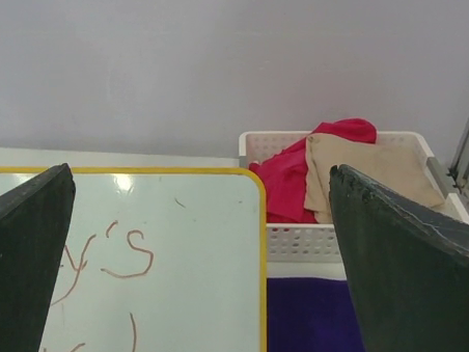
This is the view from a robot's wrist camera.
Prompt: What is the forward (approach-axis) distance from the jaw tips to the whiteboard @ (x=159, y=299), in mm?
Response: I'd say 54 millimetres.

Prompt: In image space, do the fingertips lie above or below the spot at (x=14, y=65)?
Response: In the photo, the fingertips are below the spot at (x=14, y=65).

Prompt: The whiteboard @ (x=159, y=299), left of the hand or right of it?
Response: Easy: left.

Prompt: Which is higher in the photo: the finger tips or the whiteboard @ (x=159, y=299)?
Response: In the photo, the finger tips appear higher than the whiteboard @ (x=159, y=299).

